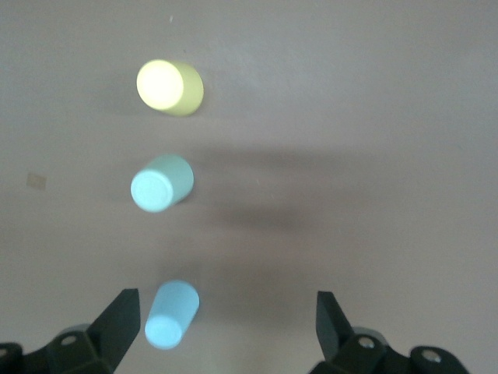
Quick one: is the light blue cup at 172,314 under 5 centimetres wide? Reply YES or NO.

NO

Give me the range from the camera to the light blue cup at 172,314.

45.5 centimetres

